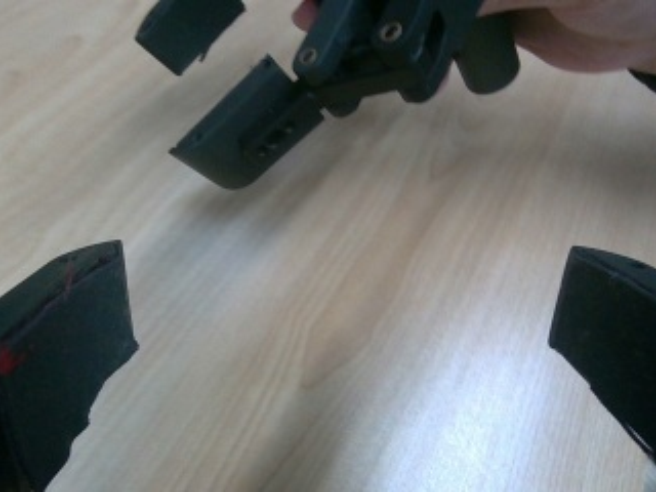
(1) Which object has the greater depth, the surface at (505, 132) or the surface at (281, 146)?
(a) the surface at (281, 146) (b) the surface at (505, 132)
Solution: (b) the surface at (505, 132)
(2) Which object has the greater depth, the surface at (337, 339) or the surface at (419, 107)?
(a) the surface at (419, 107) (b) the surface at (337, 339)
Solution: (a) the surface at (419, 107)
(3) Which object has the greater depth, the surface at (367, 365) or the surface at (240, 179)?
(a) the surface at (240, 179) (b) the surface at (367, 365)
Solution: (b) the surface at (367, 365)
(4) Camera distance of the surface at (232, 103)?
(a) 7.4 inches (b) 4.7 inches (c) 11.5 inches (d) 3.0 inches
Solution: (b) 4.7 inches
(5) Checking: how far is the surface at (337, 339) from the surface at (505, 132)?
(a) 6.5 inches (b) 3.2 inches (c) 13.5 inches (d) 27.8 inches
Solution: (a) 6.5 inches
